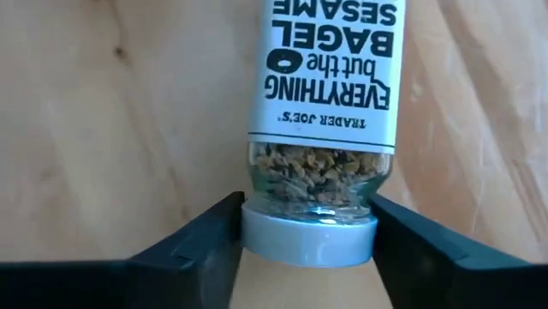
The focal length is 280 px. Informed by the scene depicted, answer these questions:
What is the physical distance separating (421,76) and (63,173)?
163 mm

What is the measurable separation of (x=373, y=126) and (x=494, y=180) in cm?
8.5

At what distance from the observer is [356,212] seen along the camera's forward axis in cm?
8.4

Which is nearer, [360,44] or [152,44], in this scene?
[360,44]

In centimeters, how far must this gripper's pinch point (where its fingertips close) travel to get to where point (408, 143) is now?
5.5

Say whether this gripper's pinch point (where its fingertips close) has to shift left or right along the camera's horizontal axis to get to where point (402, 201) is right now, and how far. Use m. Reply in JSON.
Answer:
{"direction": "right", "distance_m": 0.045}

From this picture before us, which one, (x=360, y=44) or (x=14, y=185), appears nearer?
(x=360, y=44)

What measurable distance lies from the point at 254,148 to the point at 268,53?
0.028m

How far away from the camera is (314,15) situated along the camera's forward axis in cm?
7.8

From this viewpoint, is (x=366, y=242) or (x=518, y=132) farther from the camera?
(x=518, y=132)

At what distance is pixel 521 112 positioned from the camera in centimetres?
12.4

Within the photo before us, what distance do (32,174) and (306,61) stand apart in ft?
0.415

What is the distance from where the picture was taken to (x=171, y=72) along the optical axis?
12.0cm

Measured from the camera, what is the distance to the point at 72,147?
0.391 ft

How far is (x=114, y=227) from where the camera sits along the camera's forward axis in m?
0.119

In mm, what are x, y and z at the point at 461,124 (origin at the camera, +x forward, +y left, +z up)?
(123, -83, 14)

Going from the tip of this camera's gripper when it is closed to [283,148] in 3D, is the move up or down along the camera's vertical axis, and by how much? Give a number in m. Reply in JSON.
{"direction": "up", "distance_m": 0.021}

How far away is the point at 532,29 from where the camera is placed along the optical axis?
0.125 metres

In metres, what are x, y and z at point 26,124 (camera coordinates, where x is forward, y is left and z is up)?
(0.119, 0.109, 0.014)

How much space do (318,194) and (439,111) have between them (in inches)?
3.14

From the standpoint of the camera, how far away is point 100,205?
119mm

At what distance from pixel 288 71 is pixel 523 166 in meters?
0.120

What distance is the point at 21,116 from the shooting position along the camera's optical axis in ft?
0.391

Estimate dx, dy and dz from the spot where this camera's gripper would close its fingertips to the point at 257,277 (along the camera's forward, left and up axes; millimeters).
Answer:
(10, 19, -34)

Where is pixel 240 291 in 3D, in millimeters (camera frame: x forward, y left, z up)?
(119, 16, -58)
